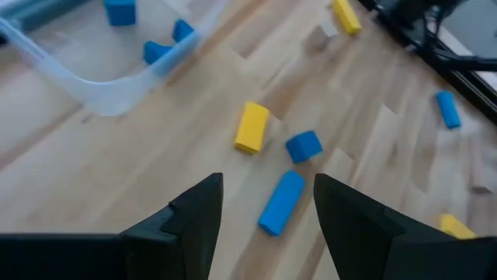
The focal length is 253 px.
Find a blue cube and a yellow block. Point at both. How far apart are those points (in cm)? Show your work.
Blue cube: pixel (303, 145), depth: about 30.8 cm
Yellow block: pixel (251, 127), depth: about 30.6 cm
Difference across the image: about 6.7 cm
Depth difference = 30.8 - 30.6 = 0.2 cm
Total distance = sqrt(difference across the image^2 + depth difference^2) = sqrt(6.7^2 + 0.2^2) = 6.7 cm
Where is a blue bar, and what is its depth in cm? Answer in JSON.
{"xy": [281, 201], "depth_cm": 28.6}
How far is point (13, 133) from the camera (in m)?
0.225
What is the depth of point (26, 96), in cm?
23.9
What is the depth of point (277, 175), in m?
0.313
